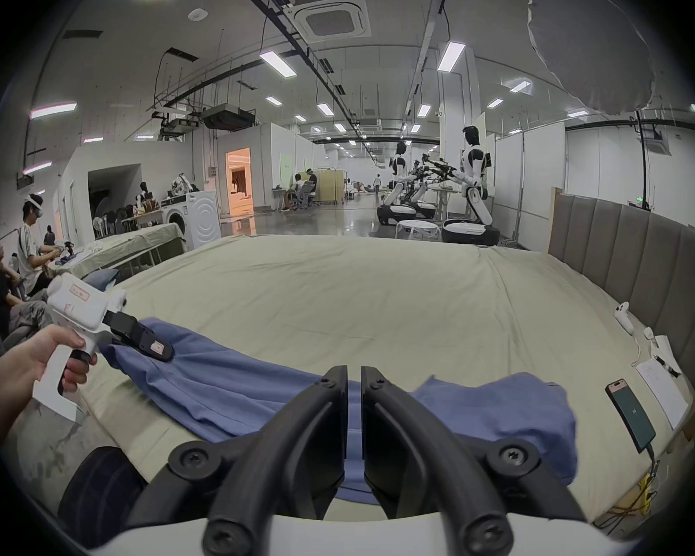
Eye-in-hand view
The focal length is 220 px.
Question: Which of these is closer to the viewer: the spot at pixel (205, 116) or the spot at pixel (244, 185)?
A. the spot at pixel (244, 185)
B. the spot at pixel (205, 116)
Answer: B

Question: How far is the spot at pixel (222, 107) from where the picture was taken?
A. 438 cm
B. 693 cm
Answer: A

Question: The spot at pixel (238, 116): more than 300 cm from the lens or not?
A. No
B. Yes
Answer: B

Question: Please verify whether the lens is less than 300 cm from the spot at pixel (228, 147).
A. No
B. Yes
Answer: A

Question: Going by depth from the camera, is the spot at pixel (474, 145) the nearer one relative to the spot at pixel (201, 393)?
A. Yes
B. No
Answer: B

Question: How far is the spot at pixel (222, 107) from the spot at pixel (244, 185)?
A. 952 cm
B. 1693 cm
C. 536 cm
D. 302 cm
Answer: D

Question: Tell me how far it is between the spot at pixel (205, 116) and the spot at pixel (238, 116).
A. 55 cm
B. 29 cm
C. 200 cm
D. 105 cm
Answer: D

